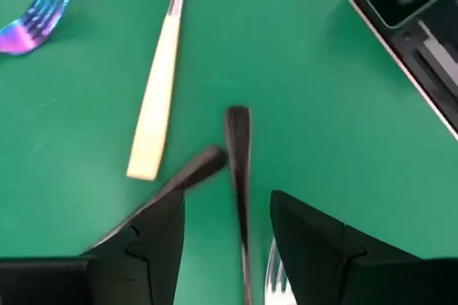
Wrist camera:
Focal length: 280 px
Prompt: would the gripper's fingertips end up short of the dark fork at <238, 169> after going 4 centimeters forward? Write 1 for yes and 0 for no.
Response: 1

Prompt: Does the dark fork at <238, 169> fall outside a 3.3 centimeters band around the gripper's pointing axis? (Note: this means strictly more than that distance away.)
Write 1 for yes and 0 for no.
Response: 0

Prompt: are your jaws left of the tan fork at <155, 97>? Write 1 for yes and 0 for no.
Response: 0

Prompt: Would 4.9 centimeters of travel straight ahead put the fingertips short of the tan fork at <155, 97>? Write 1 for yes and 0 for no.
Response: 1

